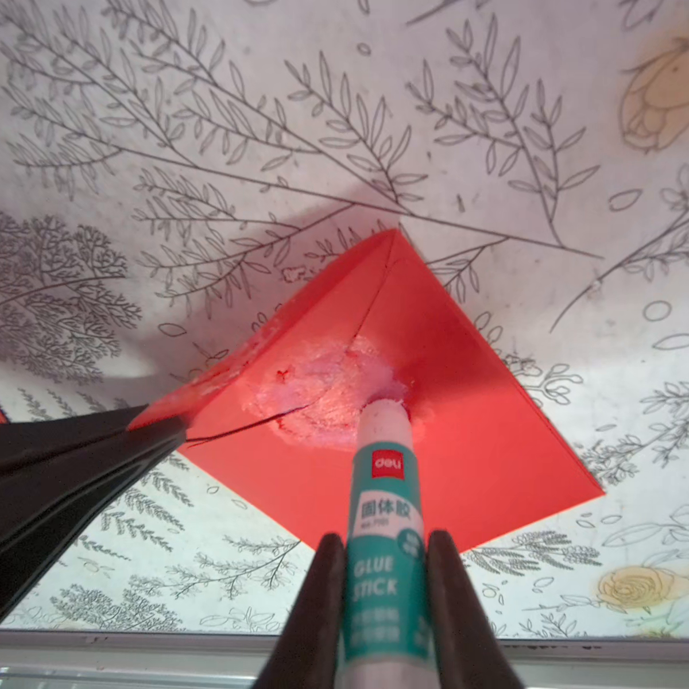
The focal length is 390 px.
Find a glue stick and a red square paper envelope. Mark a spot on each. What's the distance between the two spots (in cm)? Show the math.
Glue stick: pixel (387, 633), depth ~ 6.4 cm
Red square paper envelope: pixel (372, 324), depth ~ 11.5 cm
Gap in the image plane ~ 5.0 cm
Depth gap = 11.5 - 6.4 = 5.1 cm
Total distance = sqrt(gap in the image plane**2 + depth gap**2) = sqrt(5.0**2 + 5.1**2) = 7.1 cm
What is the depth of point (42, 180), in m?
0.100
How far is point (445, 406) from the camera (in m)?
0.130
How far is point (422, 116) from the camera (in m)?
0.091
